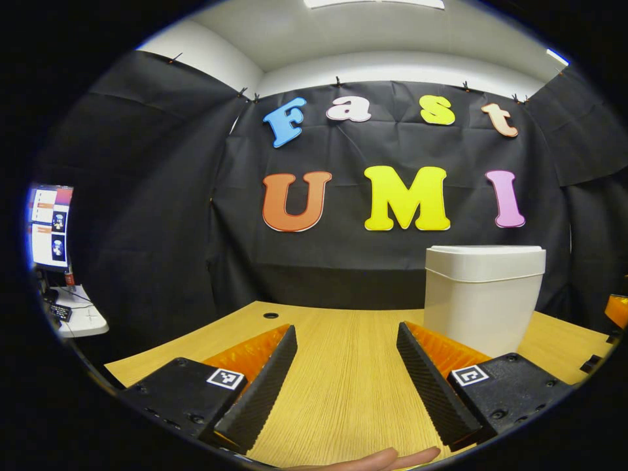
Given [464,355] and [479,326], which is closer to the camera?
[464,355]

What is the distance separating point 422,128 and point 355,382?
102.6cm

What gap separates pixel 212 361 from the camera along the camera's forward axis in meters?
0.086

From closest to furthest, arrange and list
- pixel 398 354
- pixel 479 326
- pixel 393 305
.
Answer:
pixel 479 326 → pixel 398 354 → pixel 393 305

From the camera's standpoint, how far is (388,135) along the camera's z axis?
756 mm

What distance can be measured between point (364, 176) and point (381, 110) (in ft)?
1.422

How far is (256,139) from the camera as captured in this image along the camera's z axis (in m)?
0.925

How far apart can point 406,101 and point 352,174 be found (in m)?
0.558

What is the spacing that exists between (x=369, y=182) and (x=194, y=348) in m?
0.812

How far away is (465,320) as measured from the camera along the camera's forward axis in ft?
0.669

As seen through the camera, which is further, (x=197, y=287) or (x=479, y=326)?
(x=197, y=287)

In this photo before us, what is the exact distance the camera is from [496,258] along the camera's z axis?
7.24 inches

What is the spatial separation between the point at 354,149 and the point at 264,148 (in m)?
0.431

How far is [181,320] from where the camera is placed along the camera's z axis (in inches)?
26.80

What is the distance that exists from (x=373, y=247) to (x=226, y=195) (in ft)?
2.226

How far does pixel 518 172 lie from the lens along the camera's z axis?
0.535 metres

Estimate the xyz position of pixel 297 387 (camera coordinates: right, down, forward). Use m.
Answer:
(-0.042, 0.285, 0.261)

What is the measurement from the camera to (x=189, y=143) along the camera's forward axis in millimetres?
723

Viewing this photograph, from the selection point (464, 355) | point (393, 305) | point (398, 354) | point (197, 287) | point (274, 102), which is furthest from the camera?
point (274, 102)

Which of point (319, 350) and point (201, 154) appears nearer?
point (319, 350)

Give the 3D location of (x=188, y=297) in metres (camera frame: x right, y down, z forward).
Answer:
(-0.546, 0.284, 0.739)

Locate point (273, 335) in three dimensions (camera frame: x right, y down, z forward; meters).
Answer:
(-0.031, 0.077, 0.127)

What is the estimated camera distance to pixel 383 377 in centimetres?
27.7
